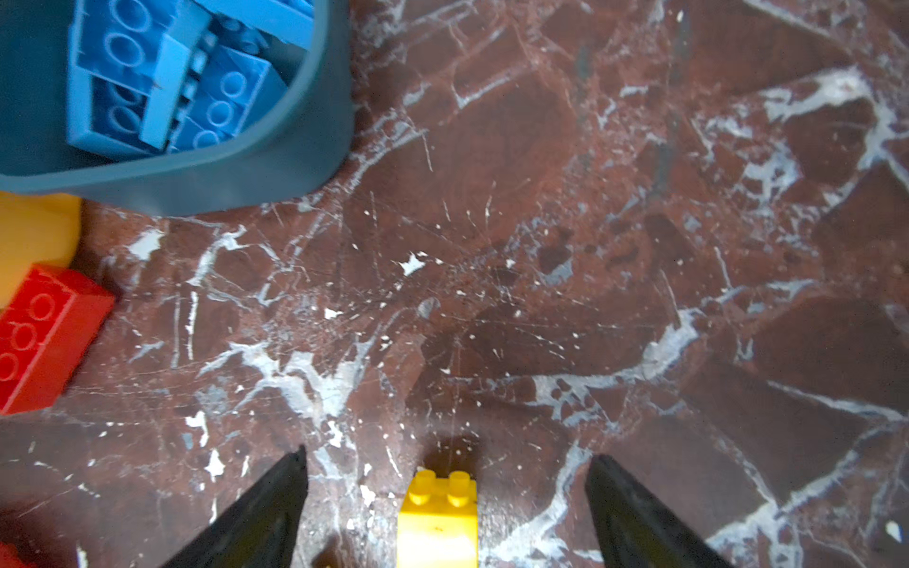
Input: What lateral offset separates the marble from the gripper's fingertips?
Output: To line the gripper up with the marble, it needs to move 5.4 cm right.
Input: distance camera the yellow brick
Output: The depth at the yellow brick is 12.6 cm.
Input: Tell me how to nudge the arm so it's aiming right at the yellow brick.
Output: Centering the claw on the yellow brick means moving it 0.0 cm left and 4.5 cm down.
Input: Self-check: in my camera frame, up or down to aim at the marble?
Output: Per the wrist feed, pointing the jaws at the marble needs a move up.
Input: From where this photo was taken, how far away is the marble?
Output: The marble has a depth from the camera of 16.7 cm.
